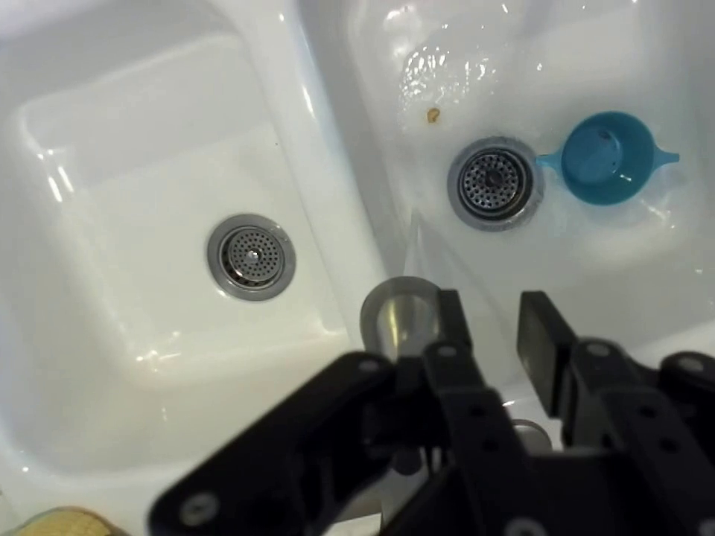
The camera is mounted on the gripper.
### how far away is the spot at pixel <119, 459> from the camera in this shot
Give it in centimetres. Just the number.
60

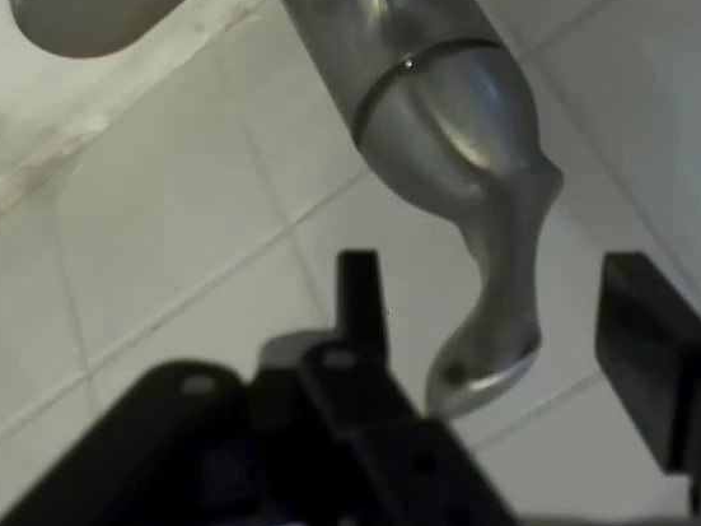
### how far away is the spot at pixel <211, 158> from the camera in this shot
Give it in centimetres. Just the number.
40

